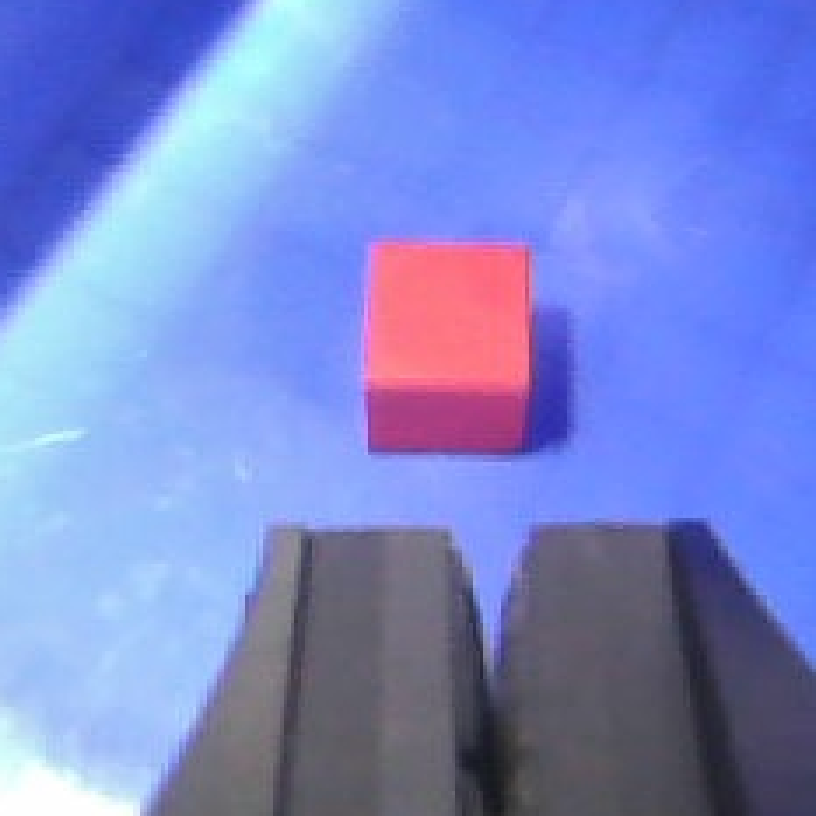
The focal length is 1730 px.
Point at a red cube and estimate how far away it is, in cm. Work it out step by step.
Position in the image: (450, 302)
Opposite edges: (448, 243), (448, 450)
Size in pixels = 450 − 243 = 207 px
Physical size ≈ 4.7 cm
Distance from the camera = focal length × physical size / size in pixels = 1730 × 4.7 / 207 = 39.3 cm
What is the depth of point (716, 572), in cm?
10.6
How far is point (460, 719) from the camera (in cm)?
9.4
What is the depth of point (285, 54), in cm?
46.5
